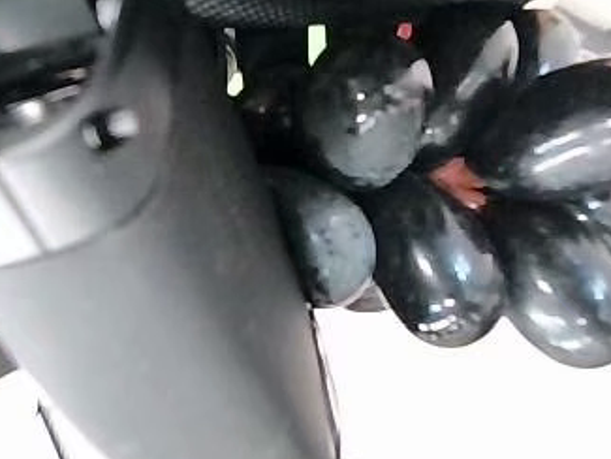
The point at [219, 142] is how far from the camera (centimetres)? 6.9
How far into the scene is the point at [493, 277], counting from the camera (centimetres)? 9.1
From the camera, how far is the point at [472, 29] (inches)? 3.4
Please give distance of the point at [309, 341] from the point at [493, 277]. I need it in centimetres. 3.1
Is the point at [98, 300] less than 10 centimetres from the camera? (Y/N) Y
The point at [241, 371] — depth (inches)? 3.1
